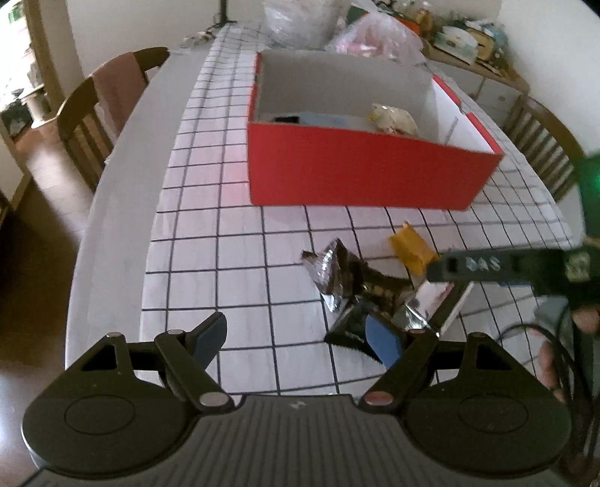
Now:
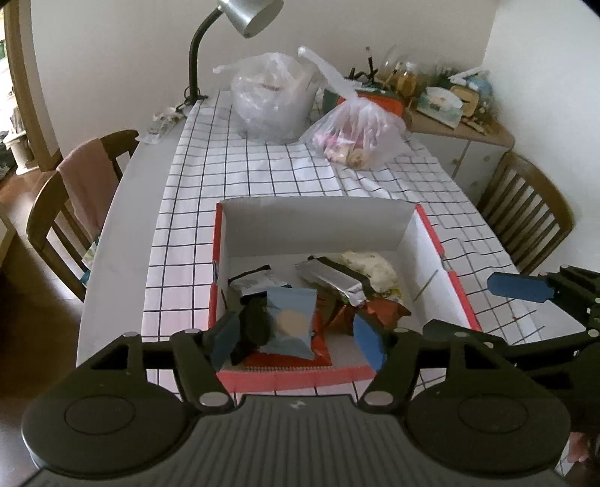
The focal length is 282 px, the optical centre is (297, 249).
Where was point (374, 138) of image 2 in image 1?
[393, 47]
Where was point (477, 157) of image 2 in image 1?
[492, 96]
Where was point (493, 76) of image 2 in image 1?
[508, 30]
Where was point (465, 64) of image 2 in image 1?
[481, 15]
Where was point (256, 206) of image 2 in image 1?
[293, 58]
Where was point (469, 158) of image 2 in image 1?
[485, 95]
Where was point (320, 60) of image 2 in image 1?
out of view
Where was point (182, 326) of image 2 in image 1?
[212, 156]
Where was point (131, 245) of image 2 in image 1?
[164, 111]
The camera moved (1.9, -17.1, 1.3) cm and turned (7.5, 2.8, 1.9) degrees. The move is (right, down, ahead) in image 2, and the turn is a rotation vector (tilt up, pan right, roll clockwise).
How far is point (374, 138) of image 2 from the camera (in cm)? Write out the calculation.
Same point in image 1: (393, 47)
Lens distortion: too large to triangulate
Depth by eye: about 54.8 cm
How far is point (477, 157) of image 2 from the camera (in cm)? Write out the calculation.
Same point in image 1: (492, 96)
Lens distortion: too large to triangulate
Depth by eye: about 90.0 cm
